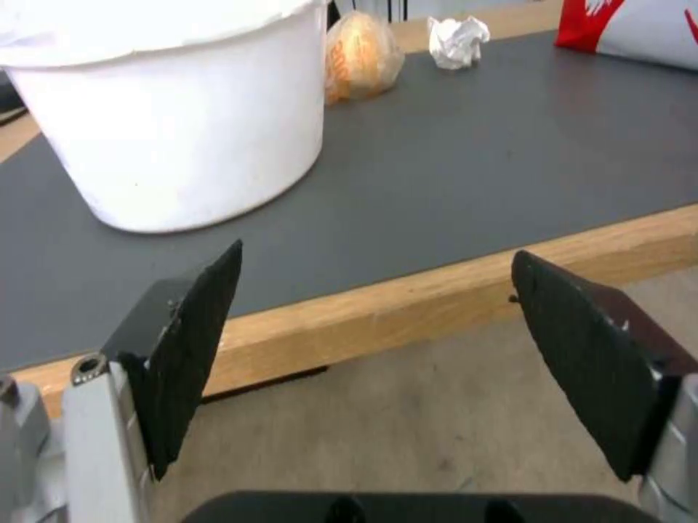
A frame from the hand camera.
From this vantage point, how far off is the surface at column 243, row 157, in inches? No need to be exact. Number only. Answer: 9
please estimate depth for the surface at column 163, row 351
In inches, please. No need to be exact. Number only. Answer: 3
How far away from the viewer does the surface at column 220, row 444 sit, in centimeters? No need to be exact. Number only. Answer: 108
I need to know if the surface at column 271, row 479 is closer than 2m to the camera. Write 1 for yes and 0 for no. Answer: 1
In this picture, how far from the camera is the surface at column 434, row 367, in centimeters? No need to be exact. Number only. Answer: 122
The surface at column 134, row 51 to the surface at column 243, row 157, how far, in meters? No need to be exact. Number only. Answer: 0.07
